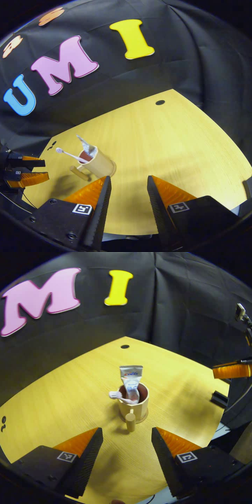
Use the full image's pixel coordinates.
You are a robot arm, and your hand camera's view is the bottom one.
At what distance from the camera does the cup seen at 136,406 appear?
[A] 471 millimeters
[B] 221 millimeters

B

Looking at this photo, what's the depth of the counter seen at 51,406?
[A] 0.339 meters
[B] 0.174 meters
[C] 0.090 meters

A

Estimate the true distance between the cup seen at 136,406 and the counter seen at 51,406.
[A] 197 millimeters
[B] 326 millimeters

B

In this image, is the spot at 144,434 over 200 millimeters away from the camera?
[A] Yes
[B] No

A

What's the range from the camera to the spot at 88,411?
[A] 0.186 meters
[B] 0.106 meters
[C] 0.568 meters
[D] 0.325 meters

D

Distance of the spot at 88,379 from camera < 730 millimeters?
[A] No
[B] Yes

B

